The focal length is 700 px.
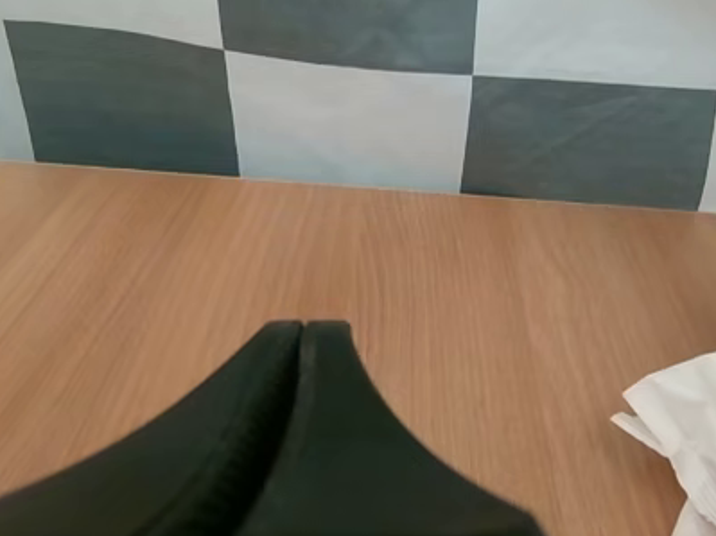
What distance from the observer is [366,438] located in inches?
3.38

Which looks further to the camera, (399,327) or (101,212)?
(101,212)

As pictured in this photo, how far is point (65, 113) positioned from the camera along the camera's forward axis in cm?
47.3

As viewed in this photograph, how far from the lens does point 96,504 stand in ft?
0.223

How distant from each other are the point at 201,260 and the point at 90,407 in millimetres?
109

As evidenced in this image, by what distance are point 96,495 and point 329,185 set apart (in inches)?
15.66

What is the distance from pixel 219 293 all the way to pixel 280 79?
15.0 cm

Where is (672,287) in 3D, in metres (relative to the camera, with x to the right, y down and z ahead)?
(0.173, 0.011, 0.377)

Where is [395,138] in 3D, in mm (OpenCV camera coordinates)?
(24, -84, 445)

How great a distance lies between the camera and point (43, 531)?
0.203ft

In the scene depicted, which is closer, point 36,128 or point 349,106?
point 349,106

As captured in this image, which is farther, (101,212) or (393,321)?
(101,212)

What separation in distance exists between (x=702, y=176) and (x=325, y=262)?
25.0 cm

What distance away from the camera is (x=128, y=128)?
0.473 m

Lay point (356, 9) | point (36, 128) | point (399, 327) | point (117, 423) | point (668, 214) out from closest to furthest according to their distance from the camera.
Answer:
point (117, 423)
point (399, 327)
point (356, 9)
point (668, 214)
point (36, 128)

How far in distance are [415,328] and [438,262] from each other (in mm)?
58

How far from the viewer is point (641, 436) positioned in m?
0.255

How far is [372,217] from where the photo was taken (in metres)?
0.430

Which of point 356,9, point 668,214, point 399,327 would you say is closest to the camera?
point 399,327

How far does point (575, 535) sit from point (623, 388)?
84 millimetres

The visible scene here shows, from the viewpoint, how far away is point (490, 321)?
13.81 inches

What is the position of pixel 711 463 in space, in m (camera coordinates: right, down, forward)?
(0.119, 0.066, 0.235)

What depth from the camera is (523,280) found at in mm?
380
